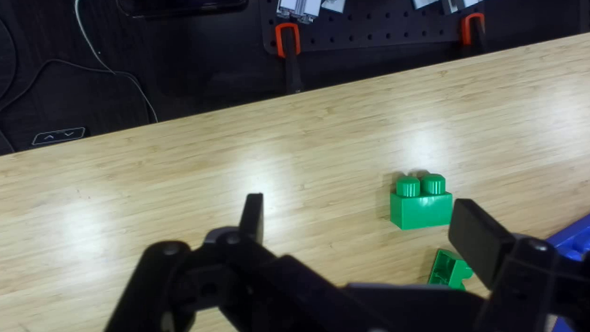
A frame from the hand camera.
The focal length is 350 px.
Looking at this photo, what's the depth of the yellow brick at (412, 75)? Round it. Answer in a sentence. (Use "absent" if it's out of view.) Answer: absent
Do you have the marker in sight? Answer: No.
